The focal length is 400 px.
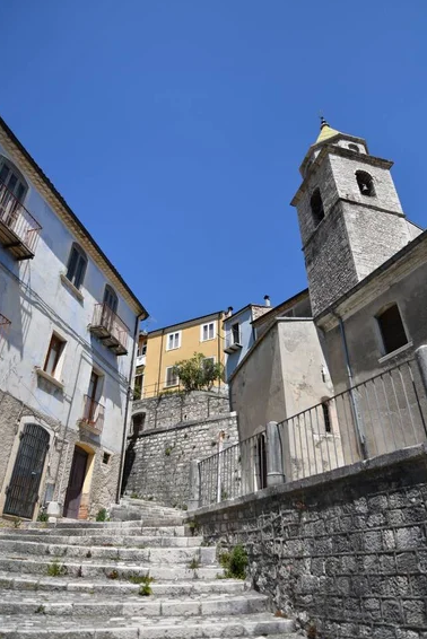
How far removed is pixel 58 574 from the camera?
5547 mm

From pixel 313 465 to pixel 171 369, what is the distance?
2316 centimetres

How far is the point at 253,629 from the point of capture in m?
4.44

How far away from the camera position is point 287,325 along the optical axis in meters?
12.7

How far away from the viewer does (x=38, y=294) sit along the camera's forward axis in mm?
12577

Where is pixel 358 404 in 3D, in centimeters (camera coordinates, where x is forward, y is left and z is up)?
(1039, -378, -222)

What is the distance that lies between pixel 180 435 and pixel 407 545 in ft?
52.9

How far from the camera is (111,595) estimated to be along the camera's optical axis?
4957 millimetres

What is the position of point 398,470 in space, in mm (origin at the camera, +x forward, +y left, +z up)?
(4154, -1919, -1567)

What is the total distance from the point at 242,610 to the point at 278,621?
1.67ft

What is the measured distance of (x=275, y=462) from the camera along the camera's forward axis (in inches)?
245

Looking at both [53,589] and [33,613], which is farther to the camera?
[53,589]

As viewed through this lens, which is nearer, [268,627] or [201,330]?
[268,627]

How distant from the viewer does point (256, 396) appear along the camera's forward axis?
13.0 meters

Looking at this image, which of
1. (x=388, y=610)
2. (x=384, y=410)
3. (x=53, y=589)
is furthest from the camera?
(x=384, y=410)

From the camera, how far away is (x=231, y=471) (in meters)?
8.83

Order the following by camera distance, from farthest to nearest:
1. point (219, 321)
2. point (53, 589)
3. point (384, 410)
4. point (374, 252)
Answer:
1. point (219, 321)
2. point (374, 252)
3. point (384, 410)
4. point (53, 589)

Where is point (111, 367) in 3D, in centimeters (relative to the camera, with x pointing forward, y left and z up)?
(1598, 412, -194)

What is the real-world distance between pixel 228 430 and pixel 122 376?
548 centimetres

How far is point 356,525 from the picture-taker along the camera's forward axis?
14.5 feet

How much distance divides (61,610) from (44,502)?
808 centimetres

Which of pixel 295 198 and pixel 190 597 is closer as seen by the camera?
pixel 190 597

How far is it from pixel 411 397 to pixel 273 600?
561 centimetres
